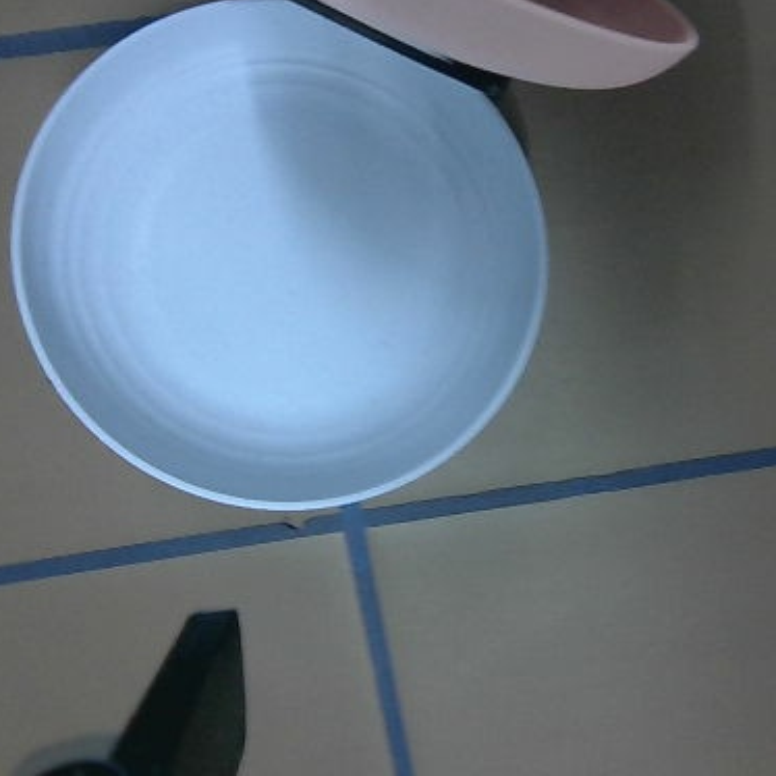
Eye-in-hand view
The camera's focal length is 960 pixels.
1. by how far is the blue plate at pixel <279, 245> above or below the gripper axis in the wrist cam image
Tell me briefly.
4.3 centimetres up in the wrist view.
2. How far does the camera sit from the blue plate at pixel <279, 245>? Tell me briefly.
About 42.2 centimetres from the camera.
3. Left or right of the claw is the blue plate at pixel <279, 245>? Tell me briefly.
Left, no doubt.
